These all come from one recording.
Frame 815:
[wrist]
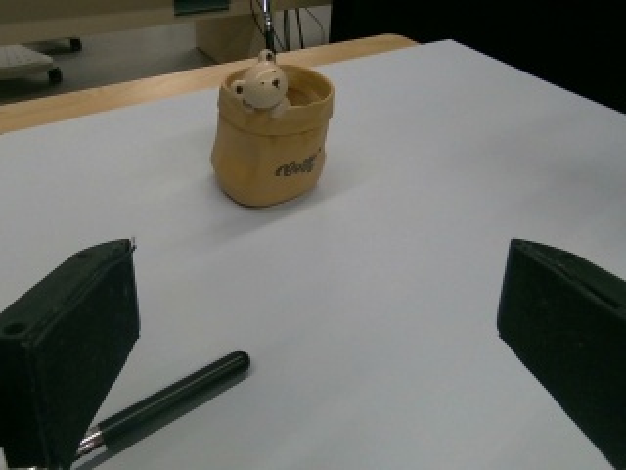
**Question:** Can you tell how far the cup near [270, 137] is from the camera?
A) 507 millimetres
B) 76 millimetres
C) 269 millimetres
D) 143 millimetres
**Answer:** C)

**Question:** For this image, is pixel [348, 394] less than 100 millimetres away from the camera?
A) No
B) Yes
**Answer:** A)

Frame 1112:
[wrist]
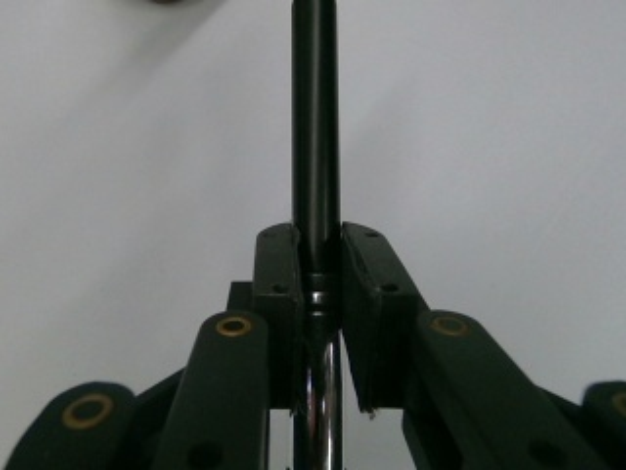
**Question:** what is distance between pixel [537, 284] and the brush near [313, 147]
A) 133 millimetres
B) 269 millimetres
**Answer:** A)

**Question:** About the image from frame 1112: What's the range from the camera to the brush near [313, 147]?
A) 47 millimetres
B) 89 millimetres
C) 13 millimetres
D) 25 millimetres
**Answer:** B)

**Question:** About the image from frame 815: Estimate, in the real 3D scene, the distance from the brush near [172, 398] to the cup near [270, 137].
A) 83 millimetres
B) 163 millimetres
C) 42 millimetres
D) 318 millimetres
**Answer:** B)

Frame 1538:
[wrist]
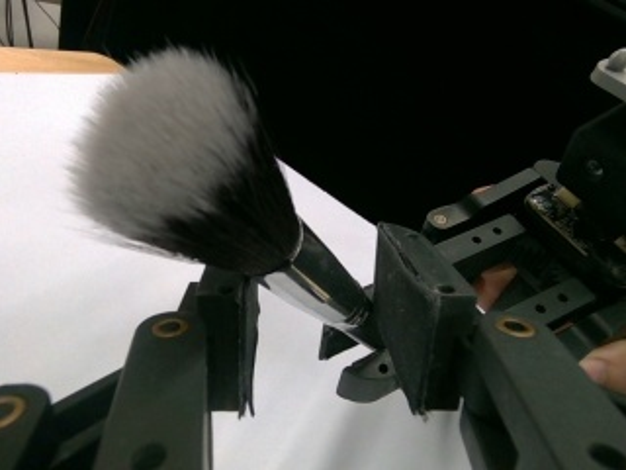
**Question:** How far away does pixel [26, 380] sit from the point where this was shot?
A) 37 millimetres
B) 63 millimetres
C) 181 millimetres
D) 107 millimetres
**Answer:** C)

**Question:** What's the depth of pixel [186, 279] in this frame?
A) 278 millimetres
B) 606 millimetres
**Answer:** A)

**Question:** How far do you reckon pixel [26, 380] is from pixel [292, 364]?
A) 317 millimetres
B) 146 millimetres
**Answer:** B)

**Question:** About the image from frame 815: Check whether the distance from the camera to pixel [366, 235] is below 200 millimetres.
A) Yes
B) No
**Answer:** B)

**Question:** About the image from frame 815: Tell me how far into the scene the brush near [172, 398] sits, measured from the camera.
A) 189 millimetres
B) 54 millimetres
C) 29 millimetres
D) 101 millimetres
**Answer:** A)

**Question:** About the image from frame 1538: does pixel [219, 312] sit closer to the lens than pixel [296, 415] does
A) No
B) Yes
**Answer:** B)

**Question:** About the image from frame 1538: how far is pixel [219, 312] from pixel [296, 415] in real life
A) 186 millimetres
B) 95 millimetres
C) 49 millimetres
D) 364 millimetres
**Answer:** A)

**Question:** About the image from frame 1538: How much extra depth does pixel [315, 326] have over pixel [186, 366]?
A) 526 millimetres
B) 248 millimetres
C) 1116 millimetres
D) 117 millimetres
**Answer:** B)

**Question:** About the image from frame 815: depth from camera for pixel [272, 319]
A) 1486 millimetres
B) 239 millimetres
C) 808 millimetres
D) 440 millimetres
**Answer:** B)

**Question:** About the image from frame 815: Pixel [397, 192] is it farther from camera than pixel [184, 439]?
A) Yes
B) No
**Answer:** A)

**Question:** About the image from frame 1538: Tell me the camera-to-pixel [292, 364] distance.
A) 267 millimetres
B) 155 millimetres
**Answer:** A)

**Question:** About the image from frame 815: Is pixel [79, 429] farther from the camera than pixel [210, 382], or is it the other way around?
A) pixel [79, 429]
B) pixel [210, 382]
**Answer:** B)

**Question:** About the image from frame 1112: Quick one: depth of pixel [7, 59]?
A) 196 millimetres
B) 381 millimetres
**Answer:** A)

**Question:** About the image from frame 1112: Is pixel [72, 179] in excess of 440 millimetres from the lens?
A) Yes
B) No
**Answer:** B)

